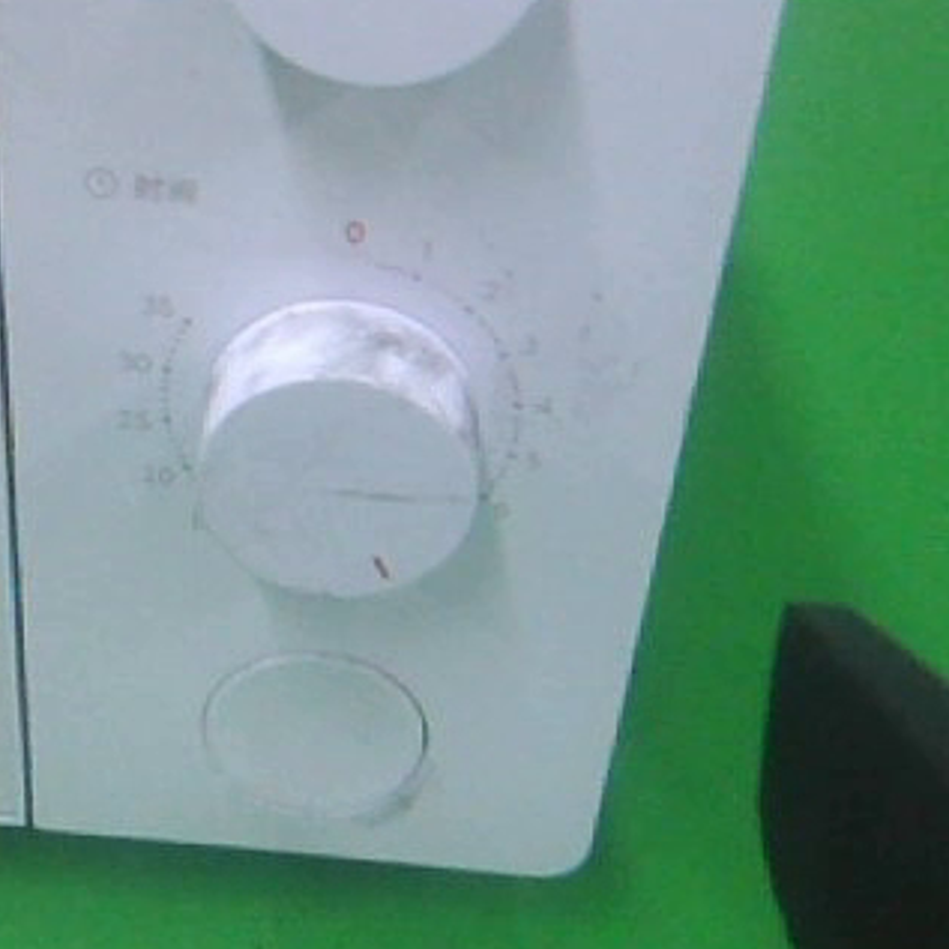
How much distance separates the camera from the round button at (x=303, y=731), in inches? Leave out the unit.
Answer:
9.4
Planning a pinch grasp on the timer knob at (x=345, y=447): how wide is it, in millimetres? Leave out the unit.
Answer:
35
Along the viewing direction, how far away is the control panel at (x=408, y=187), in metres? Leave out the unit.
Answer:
0.186
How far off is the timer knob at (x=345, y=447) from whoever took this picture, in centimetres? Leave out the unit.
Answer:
18.8
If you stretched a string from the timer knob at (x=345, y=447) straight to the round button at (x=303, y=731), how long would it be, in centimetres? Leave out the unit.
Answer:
7.1
